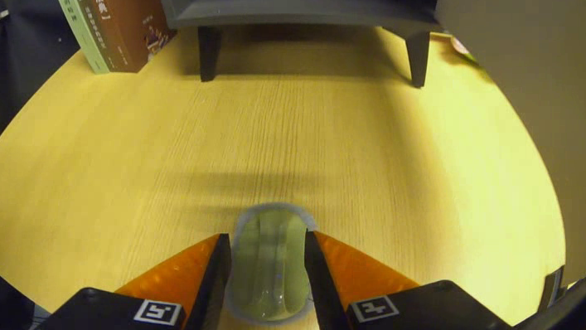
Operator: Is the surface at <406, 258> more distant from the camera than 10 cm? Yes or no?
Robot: yes
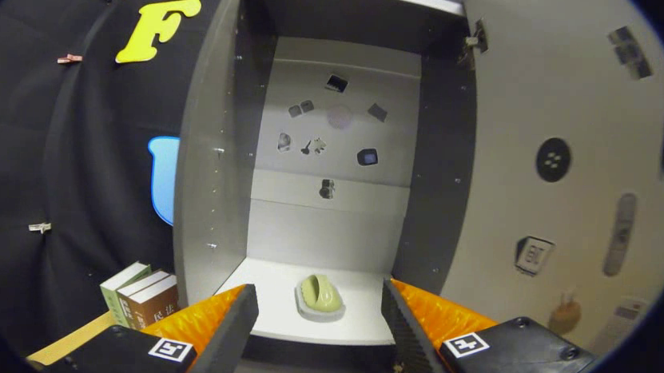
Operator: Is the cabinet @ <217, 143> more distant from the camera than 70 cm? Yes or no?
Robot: no
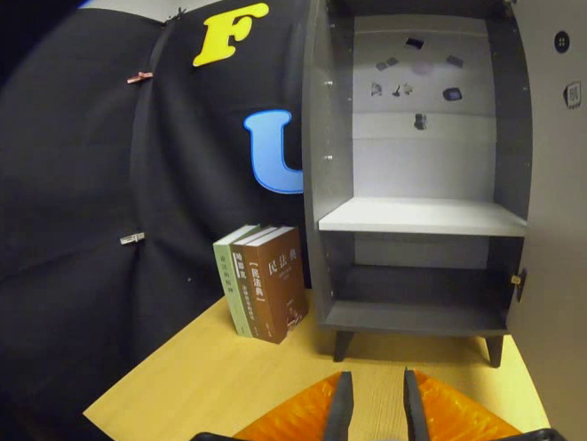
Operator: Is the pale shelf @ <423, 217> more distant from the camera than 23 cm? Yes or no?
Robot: yes
